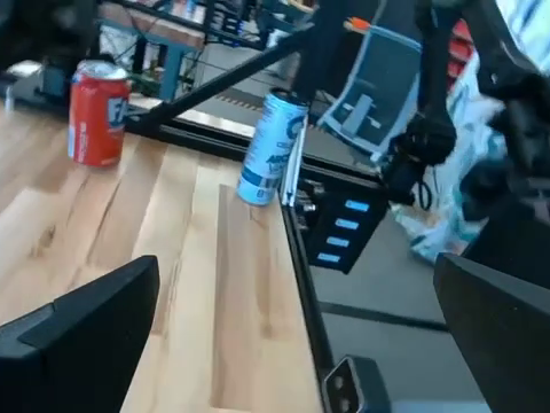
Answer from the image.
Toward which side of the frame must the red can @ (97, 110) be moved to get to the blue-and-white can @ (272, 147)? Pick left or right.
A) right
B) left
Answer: A
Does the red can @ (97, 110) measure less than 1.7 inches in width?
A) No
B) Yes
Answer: A
